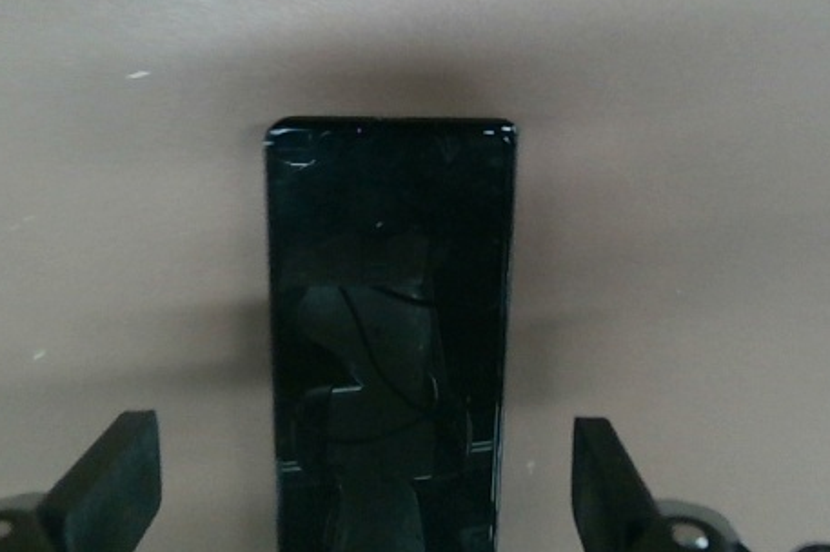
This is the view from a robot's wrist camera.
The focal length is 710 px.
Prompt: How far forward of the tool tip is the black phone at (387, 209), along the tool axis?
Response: 1.6 in

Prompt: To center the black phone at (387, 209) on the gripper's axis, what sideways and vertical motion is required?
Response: 0.1 in to the right, 1.8 in up

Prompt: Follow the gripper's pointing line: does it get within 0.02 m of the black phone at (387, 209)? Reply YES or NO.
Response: NO

